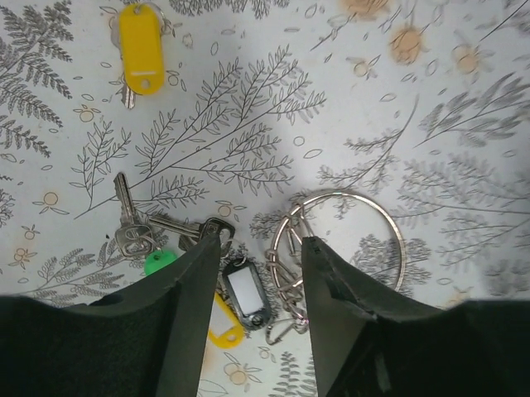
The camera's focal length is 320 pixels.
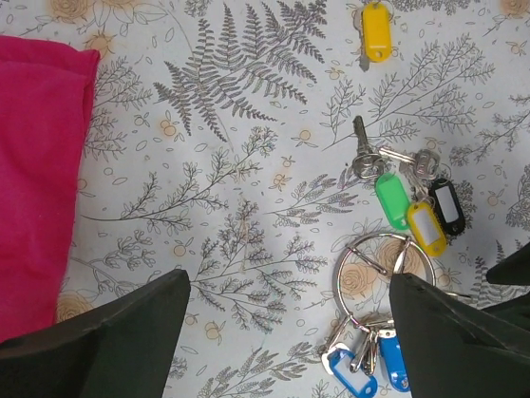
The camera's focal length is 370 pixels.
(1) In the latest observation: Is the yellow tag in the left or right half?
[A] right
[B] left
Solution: [A] right
